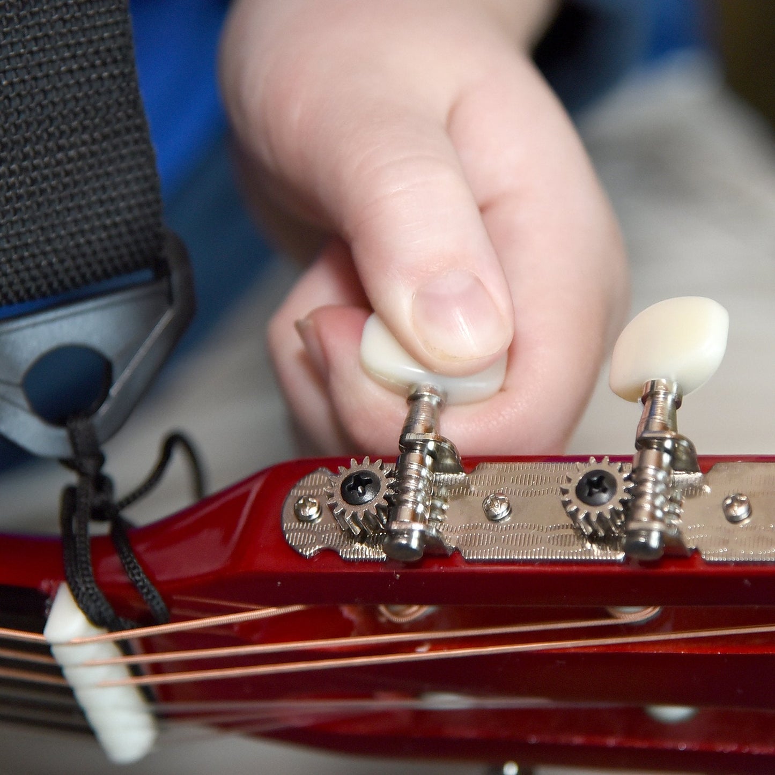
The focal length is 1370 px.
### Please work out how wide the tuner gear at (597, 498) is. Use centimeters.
1.2 cm

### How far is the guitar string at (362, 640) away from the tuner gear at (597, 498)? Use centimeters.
4.8 cm

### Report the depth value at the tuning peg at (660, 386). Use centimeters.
19.6 cm

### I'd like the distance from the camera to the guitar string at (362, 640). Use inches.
8.5 in

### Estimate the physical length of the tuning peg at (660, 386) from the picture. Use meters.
0.037 m

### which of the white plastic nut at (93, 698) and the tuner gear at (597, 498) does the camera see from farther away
the white plastic nut

